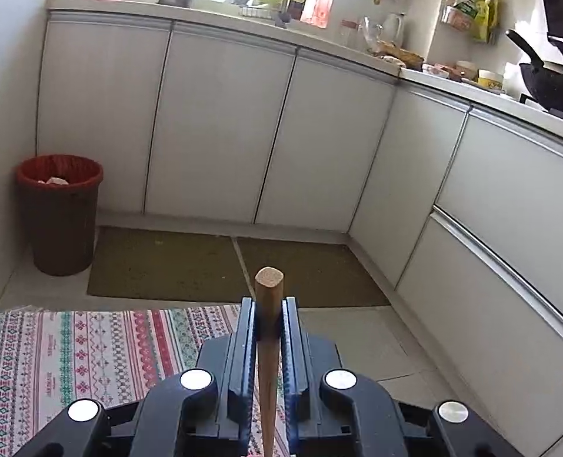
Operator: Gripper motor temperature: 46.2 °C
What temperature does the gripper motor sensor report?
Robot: 46.2 °C
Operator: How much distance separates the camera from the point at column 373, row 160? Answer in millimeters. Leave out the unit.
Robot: 1292
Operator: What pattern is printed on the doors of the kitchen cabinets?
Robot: None; the doors are plain.
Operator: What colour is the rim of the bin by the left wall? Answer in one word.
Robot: Red
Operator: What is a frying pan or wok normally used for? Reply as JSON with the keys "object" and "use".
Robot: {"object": "frying pan or wok", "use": "cooking food over heat"}
